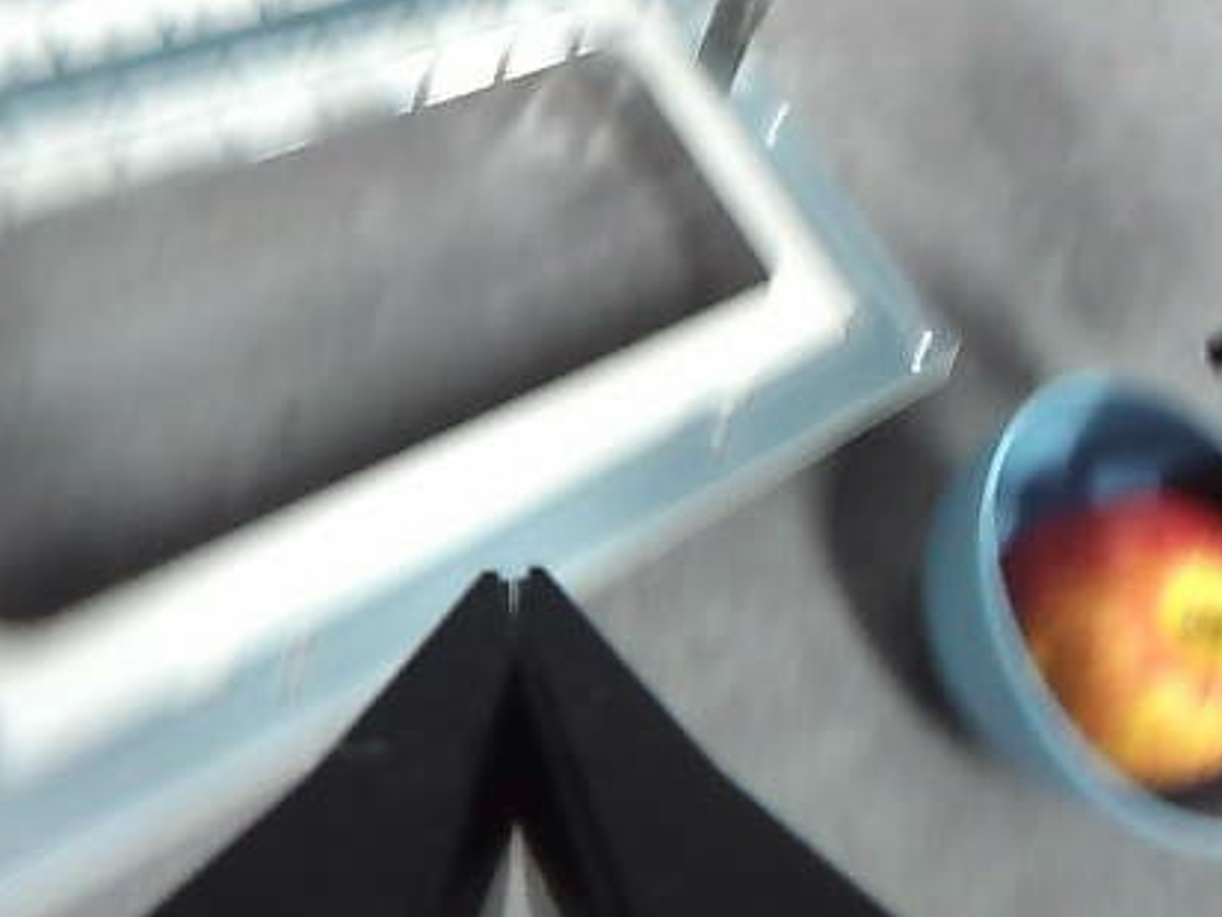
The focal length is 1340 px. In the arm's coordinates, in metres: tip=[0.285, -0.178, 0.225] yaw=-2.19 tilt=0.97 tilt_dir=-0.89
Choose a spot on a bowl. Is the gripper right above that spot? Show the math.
Bowl: pixel (1096, 436)
Spot straight below the gripper: (188, 908)
Gap right in the image ≈ 0.243 m
Gap up in the image ≈ 0.130 m
Image right, in the arm's axes = (cos(yaw), sin(yaw)) = (cos(-2.19), sin(-2.19)) = (-0.580, -0.814)
Image up, in the arm's axes = (-sin(yaw), cos(yaw)) = (0.814, -0.580)
Move = gap right * image right + gap up * image up = 0.243 * (-0.580, -0.814) + 0.130 * (0.814, -0.580) = (-0.035, -0.273) m
New position = tip + move = (0.285, -0.178) + (-0.035, -0.273) = (0.250, -0.451) m
Distance to move = sqrt((-0.035)^2 + (-0.273)^2) = 0.275 m
Lined up (within 0.02 m)? 0.275 >= 0.02, so no
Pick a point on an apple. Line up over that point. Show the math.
Apple: pixel (1149, 599)
Spot straight below the gripper: (188, 908)
Gap right in the image ≈ 0.231 m
Gap up in the image ≈ 0.075 m
Image right, in the arm's axes = (cos(yaw), sin(yaw)) = (cos(-2.19), sin(-2.19)) = (-0.580, -0.814)
Image up, in the arm's axes = (-sin(yaw), cos(yaw)) = (0.814, -0.580)
Move = gap right * image right + gap up * image up = 0.231 * (-0.580, -0.814) + 0.075 * (0.814, -0.580) = (-0.073, -0.232) m
New position = tip + move = (0.285, -0.178) + (-0.073, -0.232) = (0.212, -0.410) m
Distance to move = sqrt((-0.073)^2 + (-0.232)^2) = 0.243 m
Lined up already (within 0.02 m)? 0.243 >= 0.02, so no
